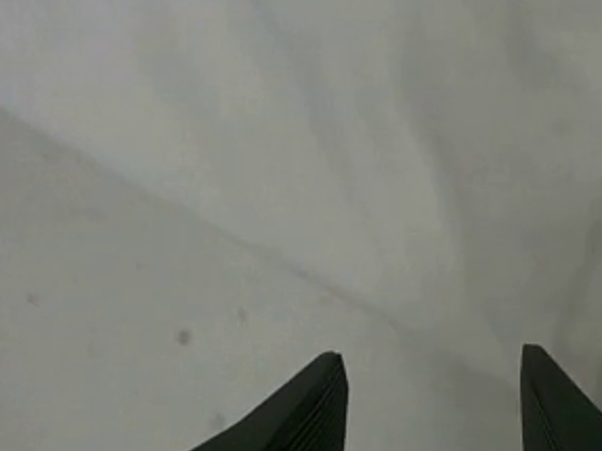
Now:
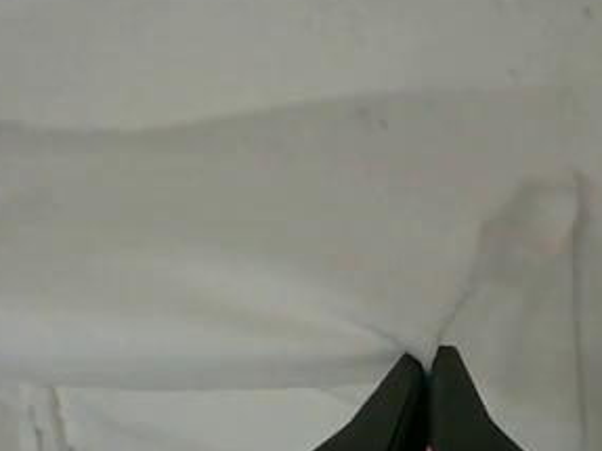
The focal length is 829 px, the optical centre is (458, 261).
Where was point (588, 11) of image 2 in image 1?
out of view
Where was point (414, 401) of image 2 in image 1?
on the gripper
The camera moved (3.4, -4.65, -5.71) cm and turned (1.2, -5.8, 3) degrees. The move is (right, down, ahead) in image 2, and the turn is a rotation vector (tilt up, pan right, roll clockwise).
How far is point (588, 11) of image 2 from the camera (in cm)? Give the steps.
Same point in image 1: out of view, so can't triangulate
Estimated depth ≈ 20.3 cm
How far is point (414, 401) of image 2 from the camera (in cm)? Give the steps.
Same point in image 1: it moves with the camera, so can't triangulate
Estimated depth ≈ 11.9 cm
